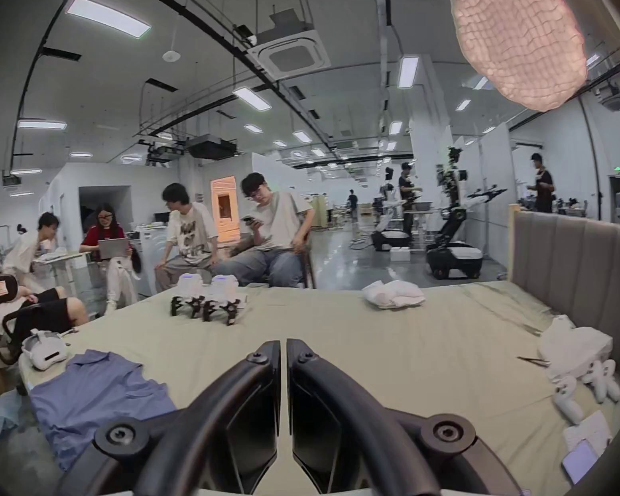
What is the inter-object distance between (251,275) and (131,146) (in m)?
7.831

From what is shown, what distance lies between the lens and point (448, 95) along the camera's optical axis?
5073 millimetres

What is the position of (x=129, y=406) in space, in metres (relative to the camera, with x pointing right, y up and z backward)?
(-0.401, -0.374, -0.319)

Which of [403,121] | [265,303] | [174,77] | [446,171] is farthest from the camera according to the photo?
[403,121]

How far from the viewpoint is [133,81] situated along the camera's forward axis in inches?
144.91

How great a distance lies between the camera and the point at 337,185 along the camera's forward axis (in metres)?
7.591

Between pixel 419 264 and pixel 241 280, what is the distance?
2547mm

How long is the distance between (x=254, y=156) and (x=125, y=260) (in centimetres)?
628.8

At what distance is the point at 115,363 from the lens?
0.455 m

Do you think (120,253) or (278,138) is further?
(278,138)

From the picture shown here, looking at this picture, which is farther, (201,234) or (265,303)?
(201,234)

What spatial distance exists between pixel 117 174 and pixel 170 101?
9.612 feet

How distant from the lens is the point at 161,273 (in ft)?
5.462

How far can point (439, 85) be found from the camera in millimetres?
4508

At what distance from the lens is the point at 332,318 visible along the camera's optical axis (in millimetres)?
824

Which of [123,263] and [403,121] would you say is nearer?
[123,263]

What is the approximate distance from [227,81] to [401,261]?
6209 mm

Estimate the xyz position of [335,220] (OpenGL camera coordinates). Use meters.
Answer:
(0.842, 0.889, -7.260)

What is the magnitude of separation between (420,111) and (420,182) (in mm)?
1987

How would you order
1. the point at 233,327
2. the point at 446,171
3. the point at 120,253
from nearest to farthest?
the point at 233,327, the point at 120,253, the point at 446,171

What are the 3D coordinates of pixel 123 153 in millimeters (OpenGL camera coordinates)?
(-6483, 3337, -5647)

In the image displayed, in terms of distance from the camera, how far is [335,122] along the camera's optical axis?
7.371 m

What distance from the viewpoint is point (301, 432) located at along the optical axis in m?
0.076
